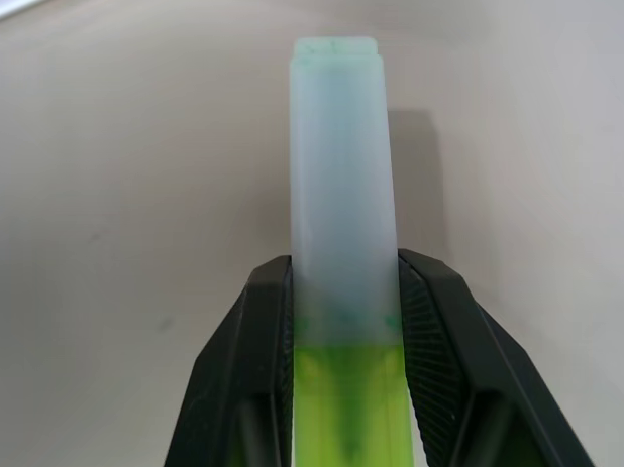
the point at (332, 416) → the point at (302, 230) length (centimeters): 3.9
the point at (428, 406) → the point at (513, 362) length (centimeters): 1.7
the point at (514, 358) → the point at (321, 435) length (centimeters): 4.2
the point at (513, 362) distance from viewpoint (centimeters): 6.2
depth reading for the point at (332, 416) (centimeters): 8.2
